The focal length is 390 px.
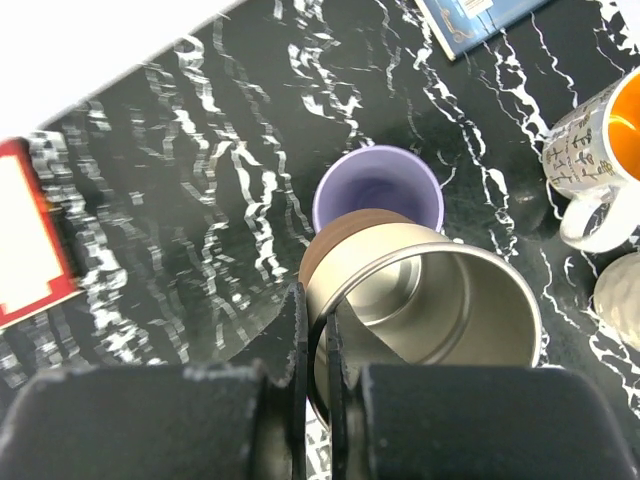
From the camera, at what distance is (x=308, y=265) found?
15.8 cm

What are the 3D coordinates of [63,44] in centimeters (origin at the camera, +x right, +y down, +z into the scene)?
(-24.8, -19.0, 36.9)

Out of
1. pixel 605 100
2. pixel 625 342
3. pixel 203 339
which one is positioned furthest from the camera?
pixel 203 339

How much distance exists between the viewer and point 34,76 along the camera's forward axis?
0.390 meters

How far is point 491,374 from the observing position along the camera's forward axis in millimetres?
33

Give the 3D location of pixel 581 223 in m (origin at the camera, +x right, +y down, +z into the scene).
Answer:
(0.218, -0.018, 0.328)

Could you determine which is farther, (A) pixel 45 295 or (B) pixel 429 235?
(A) pixel 45 295

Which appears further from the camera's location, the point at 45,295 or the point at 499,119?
the point at 45,295

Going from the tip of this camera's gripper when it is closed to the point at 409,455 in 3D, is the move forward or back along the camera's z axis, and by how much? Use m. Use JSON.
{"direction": "back", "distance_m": 0.116}

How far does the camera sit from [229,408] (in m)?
0.044

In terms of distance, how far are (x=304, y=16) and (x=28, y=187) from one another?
374 mm

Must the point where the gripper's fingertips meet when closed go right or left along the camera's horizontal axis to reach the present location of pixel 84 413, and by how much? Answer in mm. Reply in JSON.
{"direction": "left", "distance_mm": 18}

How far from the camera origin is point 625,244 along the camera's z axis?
351 mm

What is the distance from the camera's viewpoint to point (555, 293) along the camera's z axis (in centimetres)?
36.5

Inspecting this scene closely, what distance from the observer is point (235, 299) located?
1.407 ft

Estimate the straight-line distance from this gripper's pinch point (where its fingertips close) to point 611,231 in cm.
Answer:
22.9

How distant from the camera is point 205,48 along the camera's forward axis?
16.53 inches

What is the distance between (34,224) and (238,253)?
0.834ft

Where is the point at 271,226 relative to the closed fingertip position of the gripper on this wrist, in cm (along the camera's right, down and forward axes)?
(-5.4, -3.8, 26.7)

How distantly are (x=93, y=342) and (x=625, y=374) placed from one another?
567 millimetres

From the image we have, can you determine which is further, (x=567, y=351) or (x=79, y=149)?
(x=79, y=149)

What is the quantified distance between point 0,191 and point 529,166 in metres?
0.588

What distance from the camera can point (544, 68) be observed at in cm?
35.6

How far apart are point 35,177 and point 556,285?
1.921 feet

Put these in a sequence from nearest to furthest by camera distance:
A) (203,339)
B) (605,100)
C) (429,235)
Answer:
1. (429,235)
2. (605,100)
3. (203,339)

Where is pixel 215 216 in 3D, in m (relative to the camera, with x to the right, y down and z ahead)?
(-0.119, -0.030, 0.428)

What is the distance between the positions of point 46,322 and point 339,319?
0.516 meters
